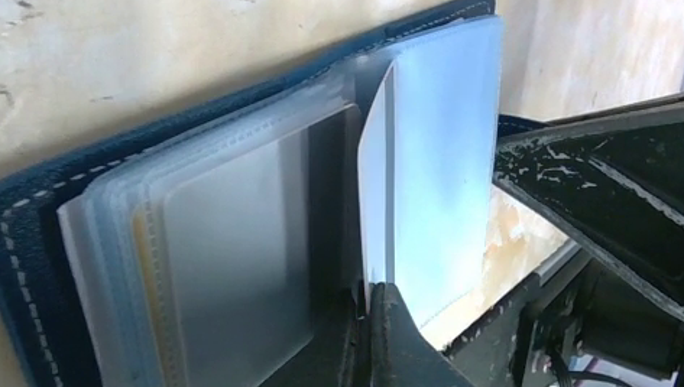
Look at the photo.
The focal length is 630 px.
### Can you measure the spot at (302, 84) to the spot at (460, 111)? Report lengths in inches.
about 2.5in

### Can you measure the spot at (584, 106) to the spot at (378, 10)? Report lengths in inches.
about 7.9in

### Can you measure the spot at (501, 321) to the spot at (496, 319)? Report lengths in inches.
about 0.3in

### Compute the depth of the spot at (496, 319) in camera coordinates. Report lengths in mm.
about 287mm

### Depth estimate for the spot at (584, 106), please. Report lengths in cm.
about 31.7cm

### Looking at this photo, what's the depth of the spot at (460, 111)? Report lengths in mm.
about 178mm

